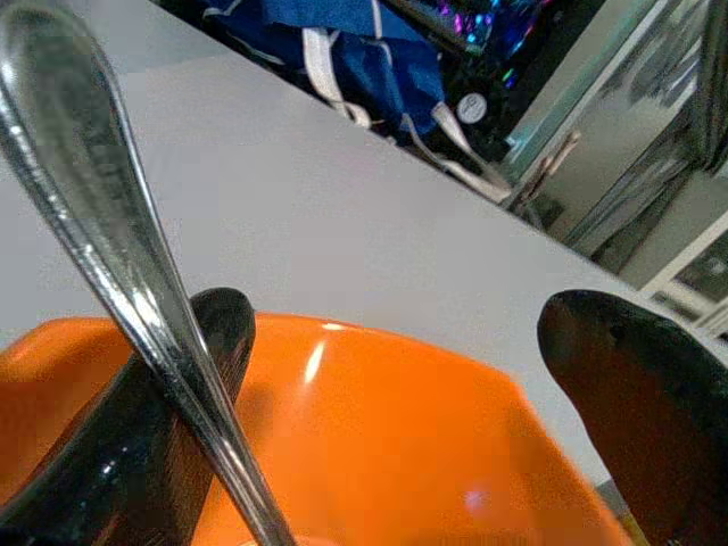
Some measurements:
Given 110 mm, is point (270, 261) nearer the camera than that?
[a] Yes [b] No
b
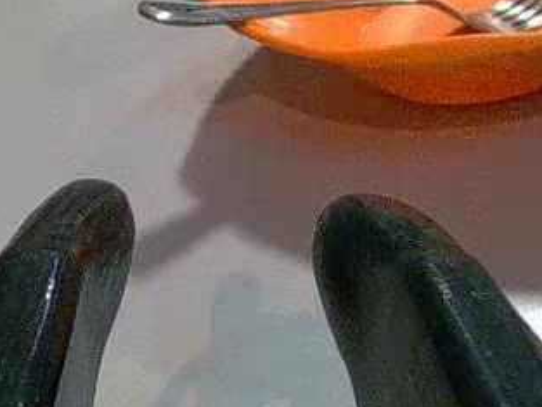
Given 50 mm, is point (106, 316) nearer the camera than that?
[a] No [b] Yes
a
